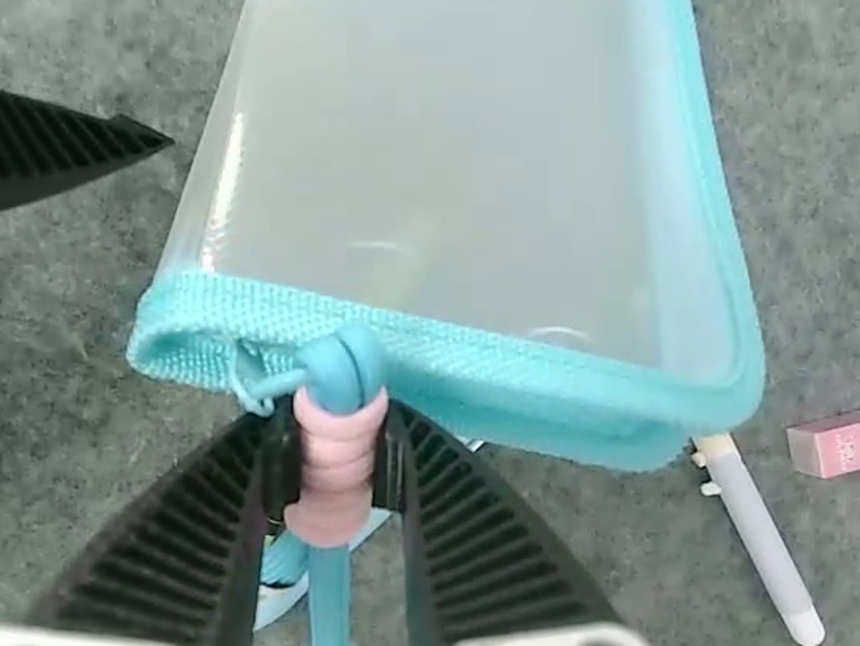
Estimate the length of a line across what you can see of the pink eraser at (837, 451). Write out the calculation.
Physical size ~ 1.9 cm
Endpoints: (829, 419), (843, 474)
Apparent size = sqrt((843 - 829)**2 + (474 - 419)**2) = 57 px
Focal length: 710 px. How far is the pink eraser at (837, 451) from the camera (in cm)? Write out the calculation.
Distance from the camera = focal length * physical size / apparent size = 710 * 1.9 / 57 = 23.7 cm
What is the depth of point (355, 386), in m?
0.119
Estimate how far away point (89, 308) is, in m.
0.229
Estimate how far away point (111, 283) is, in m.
0.230
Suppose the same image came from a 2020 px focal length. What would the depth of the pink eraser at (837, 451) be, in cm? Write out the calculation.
Distance from the camera = focal length * physical size / apparent size = 2020 * 1.9 / 57 = 67.3 cm
